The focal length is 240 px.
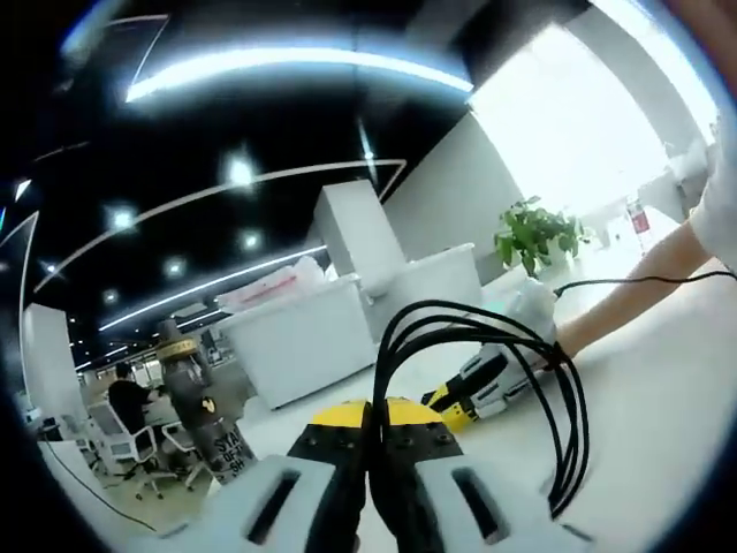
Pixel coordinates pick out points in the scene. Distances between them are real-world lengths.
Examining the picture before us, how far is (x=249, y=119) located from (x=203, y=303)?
415.1 centimetres

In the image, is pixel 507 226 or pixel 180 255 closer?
pixel 507 226

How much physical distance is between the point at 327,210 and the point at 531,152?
2580 mm

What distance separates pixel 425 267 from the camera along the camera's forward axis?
2.408 feet

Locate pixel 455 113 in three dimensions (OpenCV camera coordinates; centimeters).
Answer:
(100.6, -214.2, 245.7)

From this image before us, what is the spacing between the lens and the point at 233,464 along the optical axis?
185 mm

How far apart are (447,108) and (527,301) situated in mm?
3289

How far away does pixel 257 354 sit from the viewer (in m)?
0.543

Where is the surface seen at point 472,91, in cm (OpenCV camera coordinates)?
(114.6, -226.1, 208.0)

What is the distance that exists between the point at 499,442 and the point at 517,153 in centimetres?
278.8

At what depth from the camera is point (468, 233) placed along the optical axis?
3.056 m

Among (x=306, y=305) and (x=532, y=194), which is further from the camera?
(x=532, y=194)

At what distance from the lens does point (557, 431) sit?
5.45 inches

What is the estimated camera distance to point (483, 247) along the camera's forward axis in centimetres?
290.3

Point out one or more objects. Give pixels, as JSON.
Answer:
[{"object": "looped black data cable", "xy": [554, 391]}]

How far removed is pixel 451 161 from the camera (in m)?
2.858

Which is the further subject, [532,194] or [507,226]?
[532,194]

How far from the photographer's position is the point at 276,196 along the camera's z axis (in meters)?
3.233
